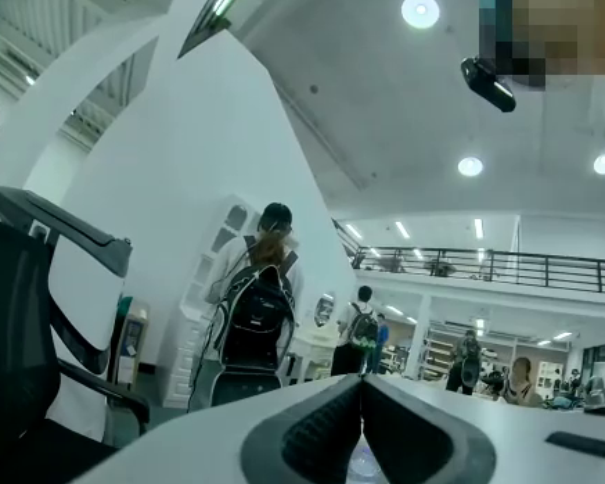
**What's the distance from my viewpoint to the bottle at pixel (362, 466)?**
0.25 meters

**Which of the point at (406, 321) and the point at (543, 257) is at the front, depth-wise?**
the point at (543, 257)

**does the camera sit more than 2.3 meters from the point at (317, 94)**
yep

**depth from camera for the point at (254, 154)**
2.35 meters

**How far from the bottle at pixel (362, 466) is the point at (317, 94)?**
6.01 meters

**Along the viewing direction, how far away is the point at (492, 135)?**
3.25 meters

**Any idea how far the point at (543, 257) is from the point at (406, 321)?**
4.64 meters

